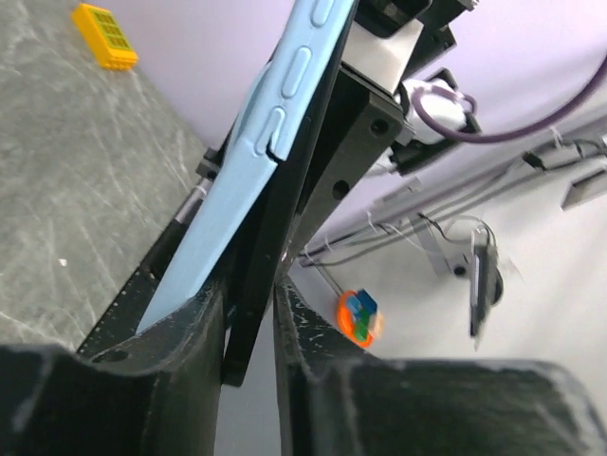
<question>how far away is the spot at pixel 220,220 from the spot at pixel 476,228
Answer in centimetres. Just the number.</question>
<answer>84.5</answer>
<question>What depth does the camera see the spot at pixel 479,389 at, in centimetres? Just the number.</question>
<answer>3.4</answer>
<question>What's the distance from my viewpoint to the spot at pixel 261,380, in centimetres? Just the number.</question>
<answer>64.5</answer>
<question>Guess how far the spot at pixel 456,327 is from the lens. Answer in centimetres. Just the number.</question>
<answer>124.7</answer>
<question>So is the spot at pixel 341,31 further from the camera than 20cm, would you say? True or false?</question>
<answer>False.</answer>
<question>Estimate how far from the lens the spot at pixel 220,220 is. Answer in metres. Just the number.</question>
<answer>0.120</answer>
